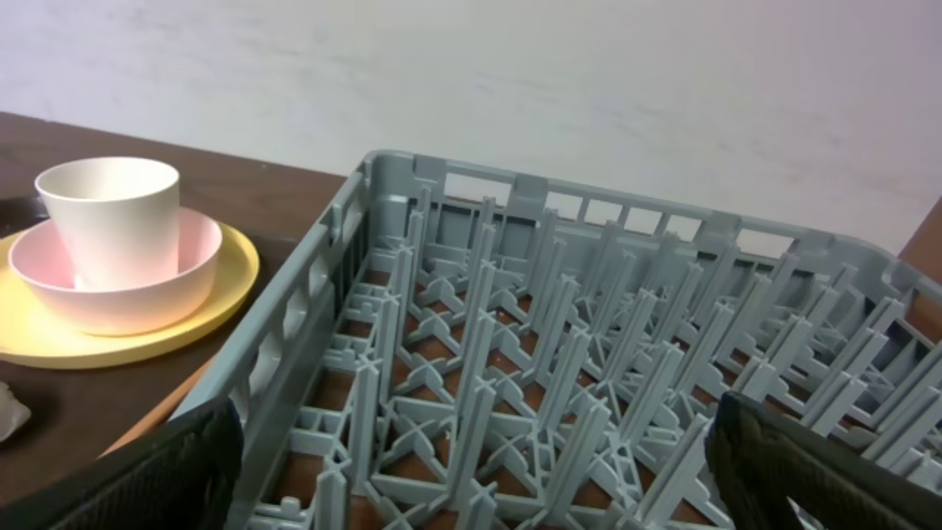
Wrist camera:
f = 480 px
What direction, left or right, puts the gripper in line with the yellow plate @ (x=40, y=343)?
left

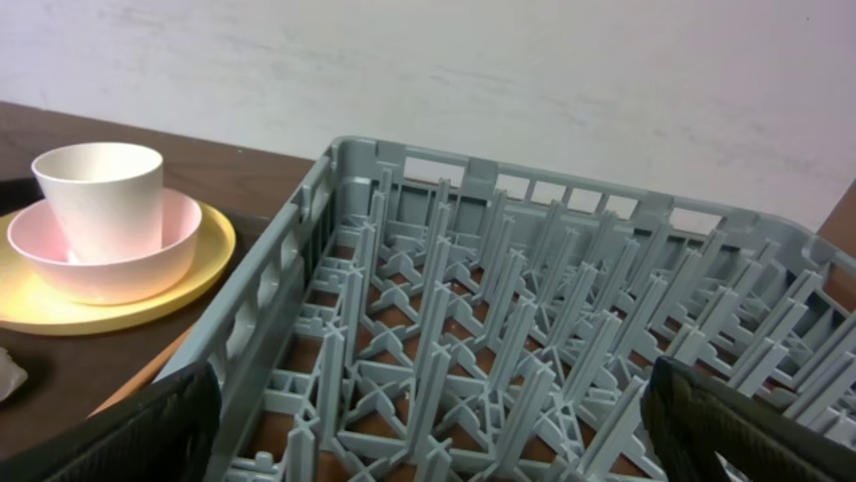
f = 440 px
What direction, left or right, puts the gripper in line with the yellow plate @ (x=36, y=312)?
left

